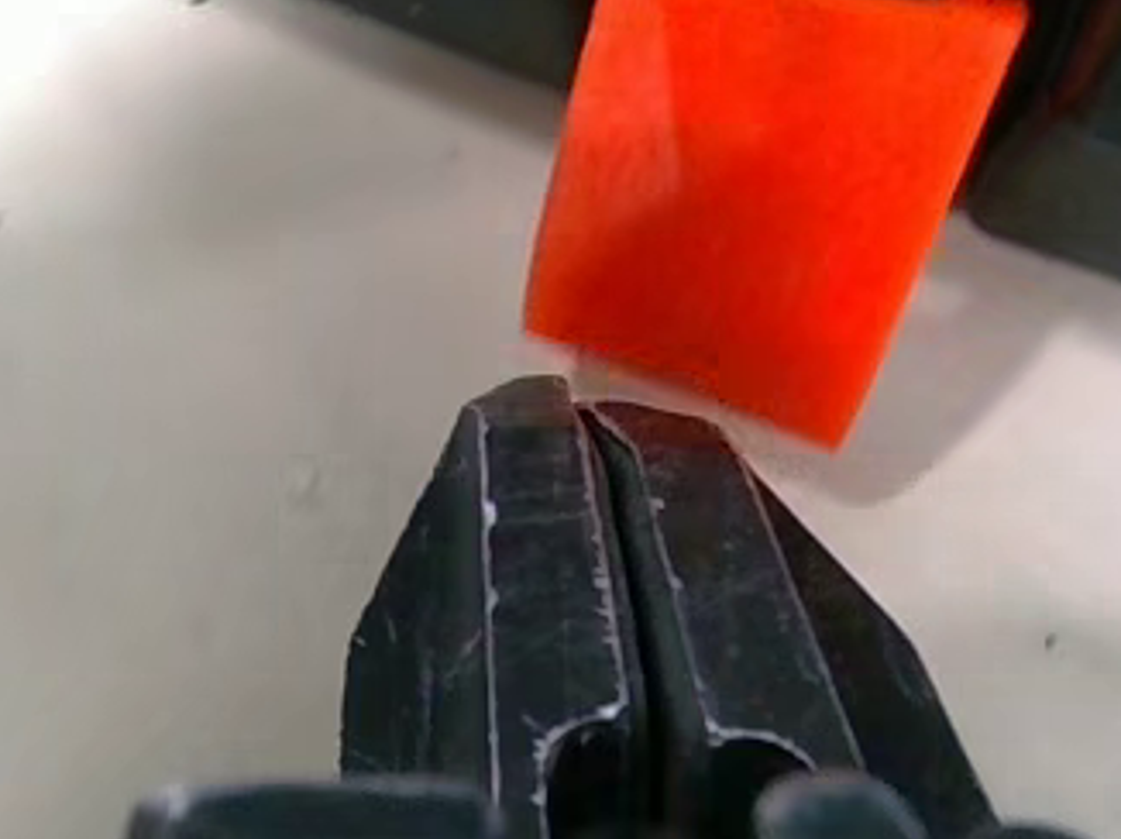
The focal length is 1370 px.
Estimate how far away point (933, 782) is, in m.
0.063
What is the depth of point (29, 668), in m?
0.121
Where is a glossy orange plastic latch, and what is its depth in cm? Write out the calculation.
Position in the image: (778, 115)
Opposite edges: (581, 57), (951, 196)
Span in the image = sqrt((951 - 581)^2 + (196 - 57)^2) = 395 px
True span: about 2.8 cm
Depth = focal length * true span / span in the image = 1370 * 2.8 / 395 = 9.7 cm
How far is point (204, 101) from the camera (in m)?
0.139
